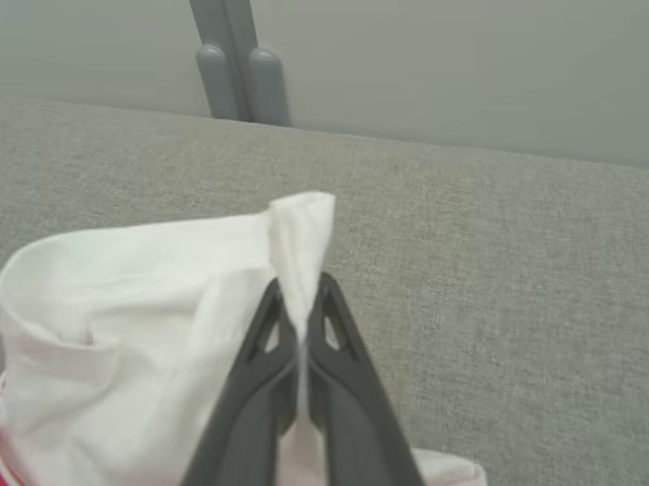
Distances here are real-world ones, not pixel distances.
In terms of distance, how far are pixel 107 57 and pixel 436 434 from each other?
628 millimetres

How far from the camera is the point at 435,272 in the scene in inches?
8.96

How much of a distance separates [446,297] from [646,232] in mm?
110

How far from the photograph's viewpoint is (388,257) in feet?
0.764

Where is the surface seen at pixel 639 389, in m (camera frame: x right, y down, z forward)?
(0.119, 0.056, 0.193)

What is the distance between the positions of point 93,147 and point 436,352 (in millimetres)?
229

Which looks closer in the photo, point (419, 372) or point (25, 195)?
point (419, 372)

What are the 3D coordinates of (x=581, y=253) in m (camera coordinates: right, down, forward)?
(0.118, 0.005, 0.237)

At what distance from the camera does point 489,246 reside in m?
0.239

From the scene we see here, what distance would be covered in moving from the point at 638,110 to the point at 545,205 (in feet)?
1.106

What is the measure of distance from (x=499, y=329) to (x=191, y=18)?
1.633 ft

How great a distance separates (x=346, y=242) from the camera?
9.42 inches

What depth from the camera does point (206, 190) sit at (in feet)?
0.864

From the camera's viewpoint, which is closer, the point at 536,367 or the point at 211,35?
the point at 536,367

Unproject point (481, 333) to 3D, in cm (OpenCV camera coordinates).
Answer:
(6.4, 3.7, 20.7)

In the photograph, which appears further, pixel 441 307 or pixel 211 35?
pixel 211 35

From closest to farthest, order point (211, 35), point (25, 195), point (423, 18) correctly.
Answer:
point (25, 195)
point (423, 18)
point (211, 35)

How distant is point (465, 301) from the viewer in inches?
8.55

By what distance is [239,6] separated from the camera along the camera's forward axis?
52.2 centimetres

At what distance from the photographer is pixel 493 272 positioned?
0.228 metres

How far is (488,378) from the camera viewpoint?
0.194m

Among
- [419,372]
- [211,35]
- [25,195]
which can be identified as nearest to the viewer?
[419,372]

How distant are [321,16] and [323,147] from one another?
0.283m
